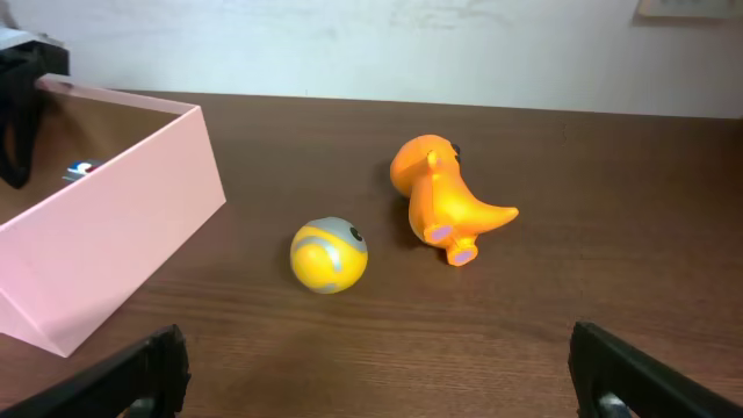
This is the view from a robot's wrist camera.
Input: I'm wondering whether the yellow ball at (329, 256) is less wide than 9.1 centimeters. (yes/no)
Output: Yes
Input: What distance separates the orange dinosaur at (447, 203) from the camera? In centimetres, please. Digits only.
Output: 30.9
